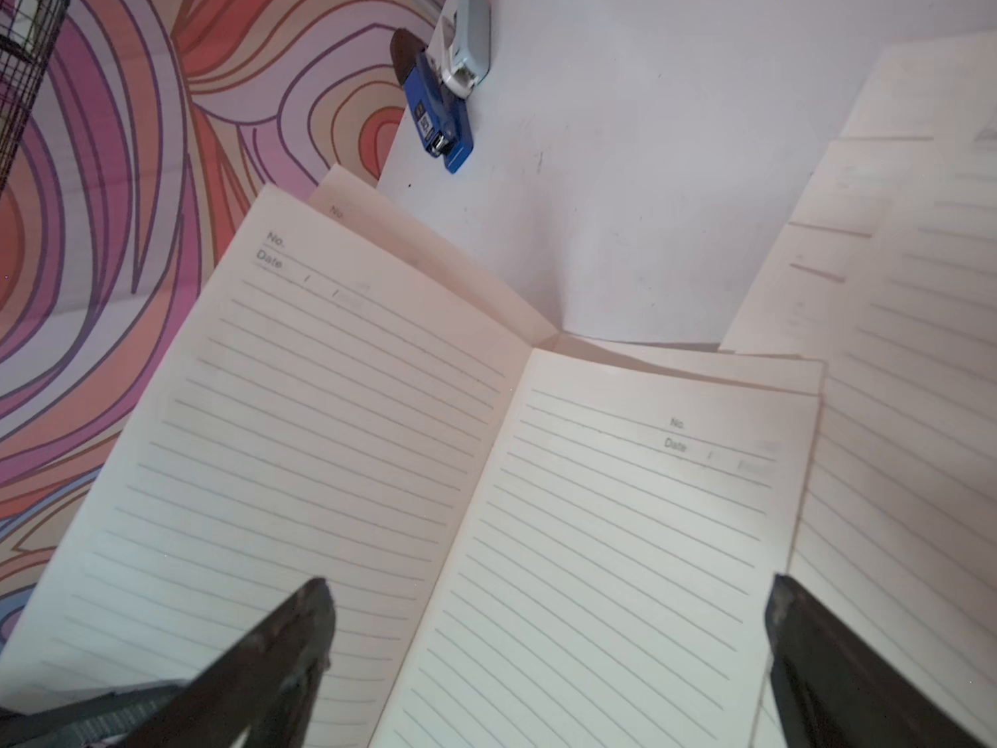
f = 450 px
The side-to-side move that centers the gripper on the page at column 301, row 453 is 11cm left.
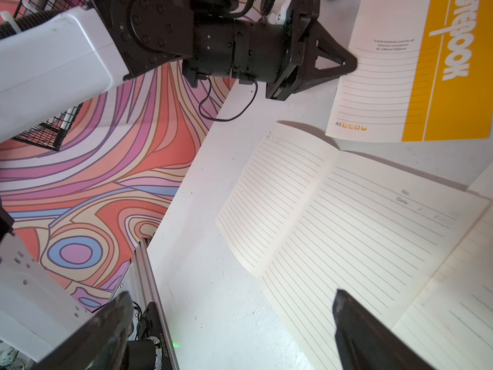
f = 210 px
The side-to-side move that centers the gripper on the page at column 288, row 165 is 8cm right.
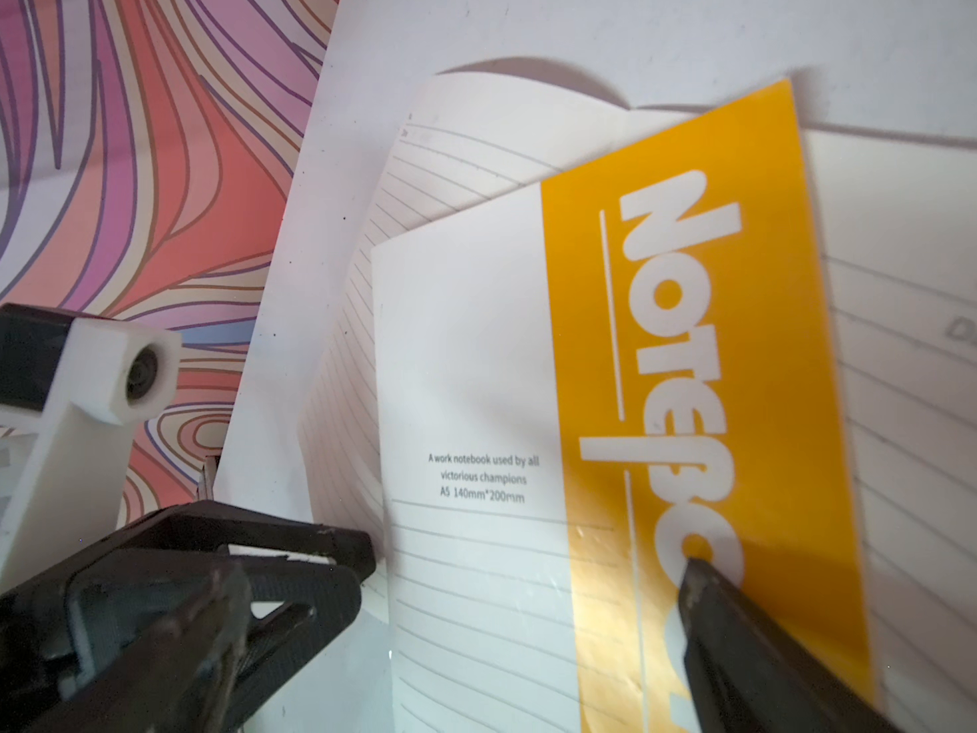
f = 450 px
The side-to-side move that centers the gripper on the notebook at column 976, row 259 is 8cm right.
